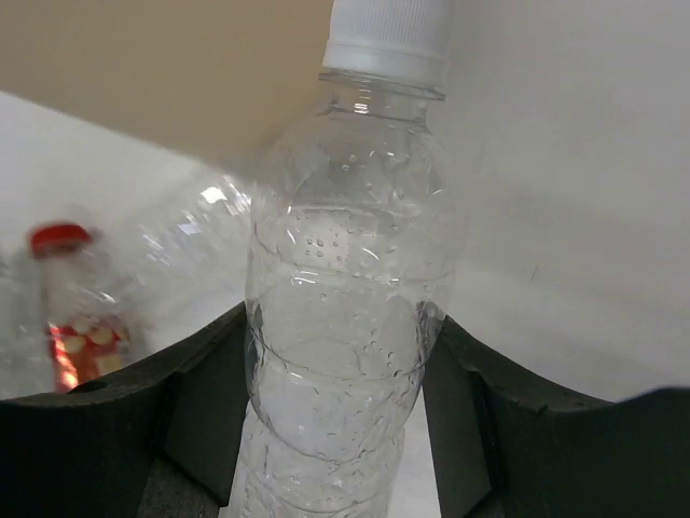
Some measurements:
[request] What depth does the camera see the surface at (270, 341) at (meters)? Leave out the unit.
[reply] 0.132
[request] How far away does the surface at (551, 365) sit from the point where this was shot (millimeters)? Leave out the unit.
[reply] 272
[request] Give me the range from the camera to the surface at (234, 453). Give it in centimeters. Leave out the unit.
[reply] 11.8
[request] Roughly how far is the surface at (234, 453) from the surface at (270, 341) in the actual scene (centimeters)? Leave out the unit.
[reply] 3.3
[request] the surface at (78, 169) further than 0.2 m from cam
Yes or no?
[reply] Yes.
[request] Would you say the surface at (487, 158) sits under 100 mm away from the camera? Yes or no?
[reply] No.
